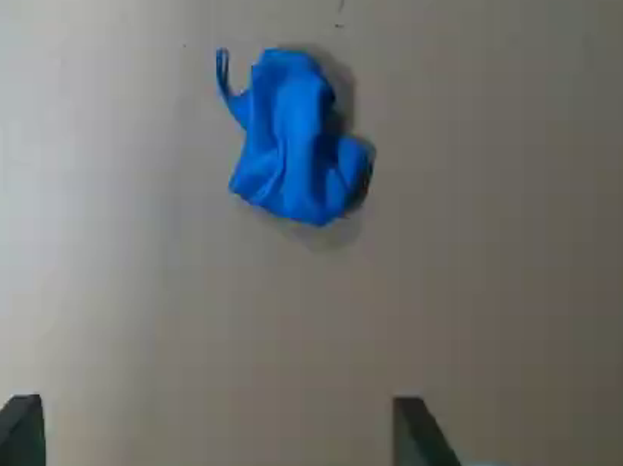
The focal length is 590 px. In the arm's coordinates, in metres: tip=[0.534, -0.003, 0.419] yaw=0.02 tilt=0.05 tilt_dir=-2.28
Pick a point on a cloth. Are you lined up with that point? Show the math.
Cloth: at (291, 140)
Going straight down, the gripper lands at: (261, 189)
Offset right in the image ~ 0.027 m
Offset up in the image ~ 0.044 m
Image right, in the arm's axes = (cos(yaw), sin(yaw)) = (cos(0.02), sin(0.02)) = (1.000, 0.020)
Image up, in the arm's axes = (-sin(yaw), cos(yaw)) = (-0.020, 1.000)
Move = offset right * image right + offset up * image up = 0.027 * (1.000, 0.020) + 0.044 * (-0.020, 1.000) = (0.026, 0.045) m
Goal = tip + move = (0.534, -0.003) + (0.026, 0.045) = (0.560, 0.042) m
Distance to move = sqrt(0.026**2 + 0.045**2) = 0.052 m
Lined up (within 0.02 m)? 0.052 >= 0.02, so no
